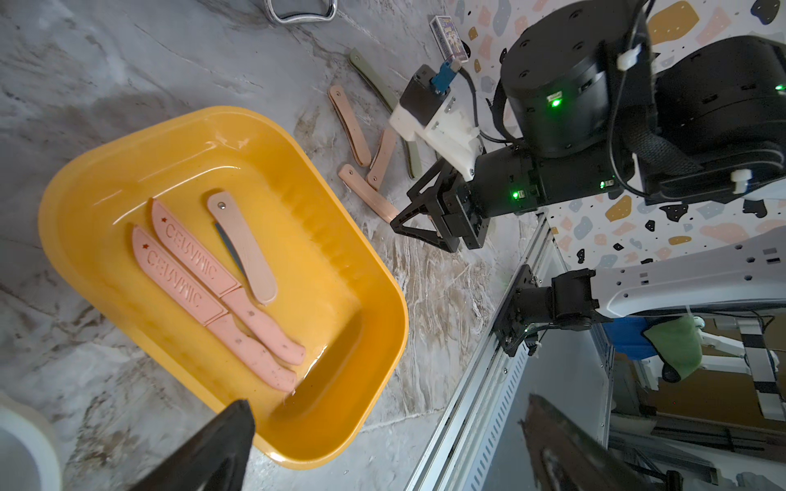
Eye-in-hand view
The distance separating the yellow tub near 339,305 from the fingertips is 0.210 m.
Measured at the fingertips, my distance to the salmon-pink knife near 189,251 is 0.205 m.
